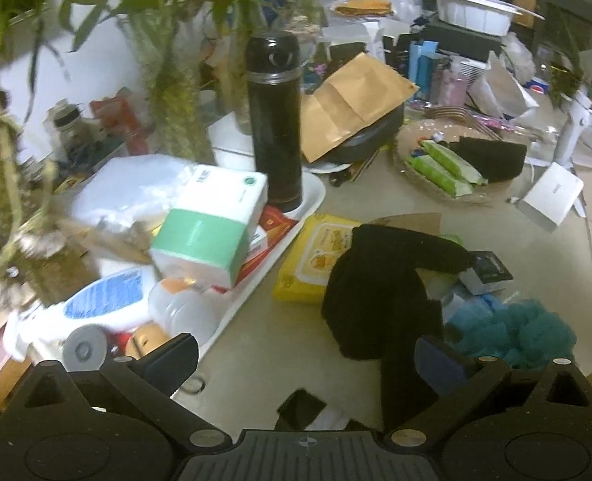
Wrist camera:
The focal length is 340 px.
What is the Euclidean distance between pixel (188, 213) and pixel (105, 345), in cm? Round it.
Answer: 16
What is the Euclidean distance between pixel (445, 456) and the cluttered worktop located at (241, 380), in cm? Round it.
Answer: 29
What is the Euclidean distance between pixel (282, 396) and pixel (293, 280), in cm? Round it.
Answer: 12
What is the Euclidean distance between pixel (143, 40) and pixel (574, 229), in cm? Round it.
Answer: 71
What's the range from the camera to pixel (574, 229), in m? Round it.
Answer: 0.44
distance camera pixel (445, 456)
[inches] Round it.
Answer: 2
